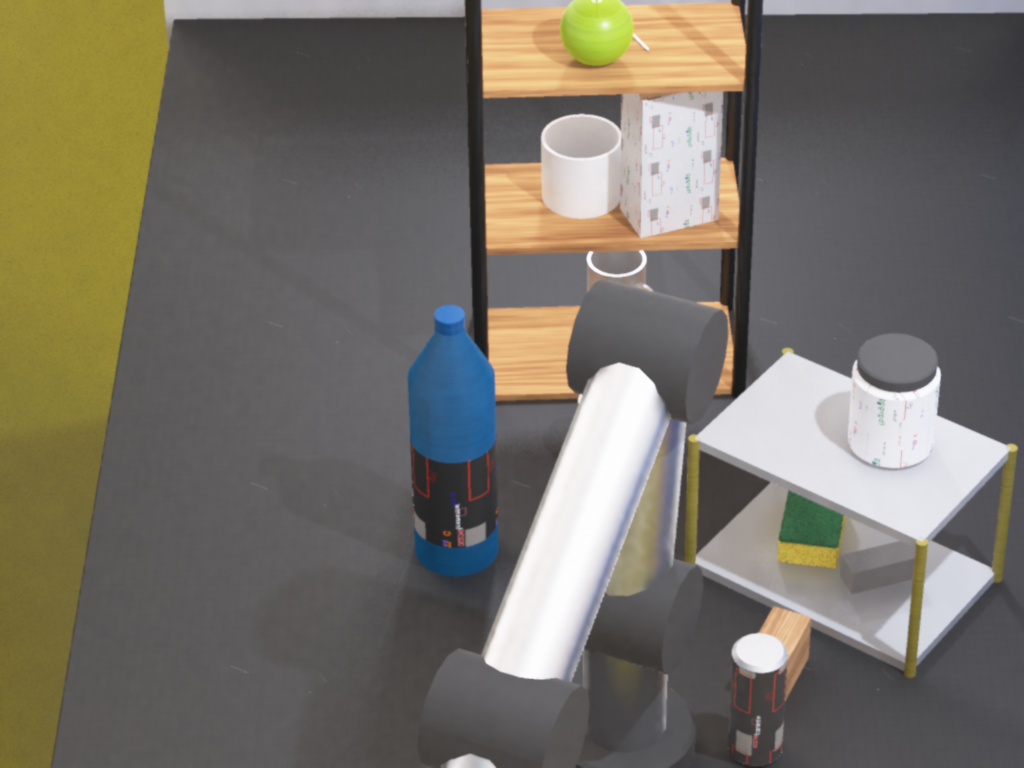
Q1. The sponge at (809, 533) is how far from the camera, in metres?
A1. About 3.25 m.

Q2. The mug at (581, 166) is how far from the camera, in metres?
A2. About 3.36 m.

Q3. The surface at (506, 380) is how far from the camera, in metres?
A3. About 3.51 m.

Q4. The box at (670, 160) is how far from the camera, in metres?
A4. About 3.33 m.

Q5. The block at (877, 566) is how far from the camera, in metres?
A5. About 3.22 m.

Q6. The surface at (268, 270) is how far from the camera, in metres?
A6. About 3.69 m.

